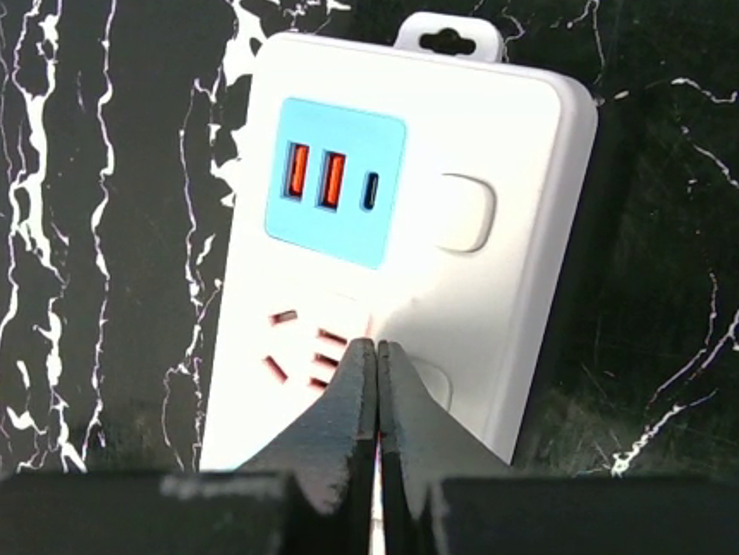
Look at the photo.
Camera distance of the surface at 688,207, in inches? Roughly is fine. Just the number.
6
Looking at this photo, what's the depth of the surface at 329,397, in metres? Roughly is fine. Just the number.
0.11
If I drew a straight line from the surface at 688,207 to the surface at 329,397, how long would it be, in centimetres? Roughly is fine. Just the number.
9
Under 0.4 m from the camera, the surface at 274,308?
Yep.
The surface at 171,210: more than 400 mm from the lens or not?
Nope.
